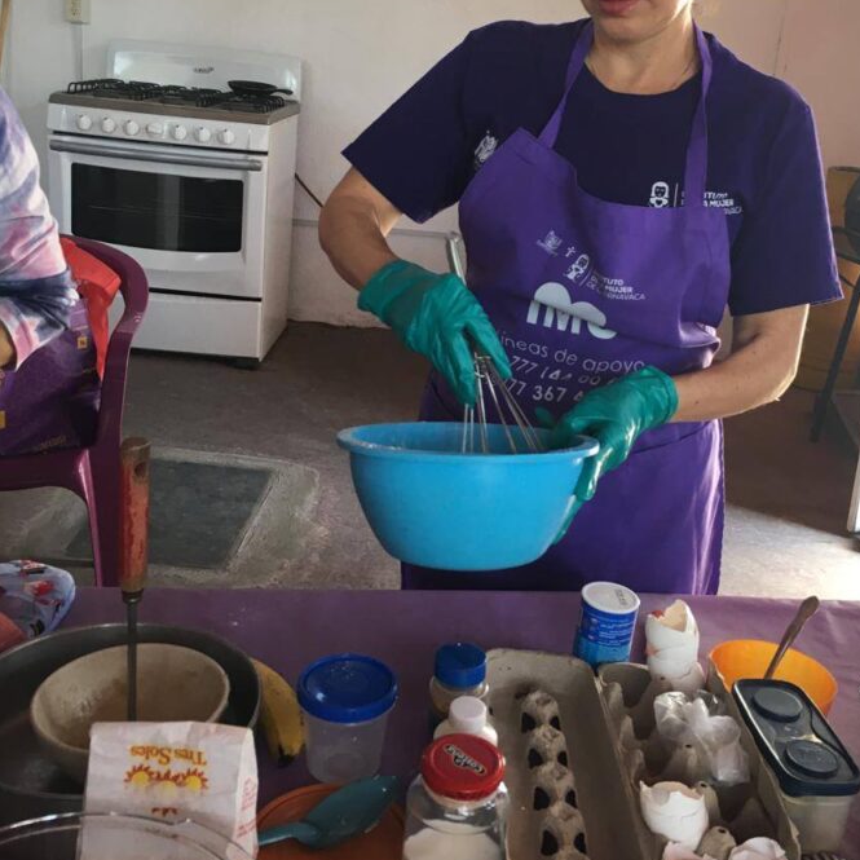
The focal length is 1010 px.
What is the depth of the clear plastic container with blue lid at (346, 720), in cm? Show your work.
Edges: (346, 653), (346, 784)
Physical size across the line of sight ≈ 10.7 cm
Size in pixels = 784 - 653 = 131 px
Distance = focal length · physical size / size in pixels = 1010 · 10.7 / 131 = 82.5 cm
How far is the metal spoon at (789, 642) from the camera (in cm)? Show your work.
Edges: (816, 596), (764, 678)
Physical size across the line of sight ≈ 9.2 cm
Size in pixels = √((816 - 764)² + (678 - 596)²) = 97 px
Distance = focal length · physical size / size in pixels = 1010 · 9.2 / 97 = 95.8 cm
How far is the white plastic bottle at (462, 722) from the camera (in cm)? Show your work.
Edges: (433, 736), (498, 736)
Physical size across the line of sight ≈ 5.1 cm
Size in pixels = 498 - 433 = 65 px
Distance = focal length · physical size / size in pixels = 1010 · 5.1 / 65 = 79.2 cm
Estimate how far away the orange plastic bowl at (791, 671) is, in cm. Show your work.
Edges: (709, 657), (837, 687)
Physical size across the line of sight ≈ 13.1 cm
Size in pixels = √((837 - 709)² + (687 - 657)²) = 131 px
Distance = focal length · physical size / size in pixels = 1010 · 13.1 / 131 = 101.0 cm
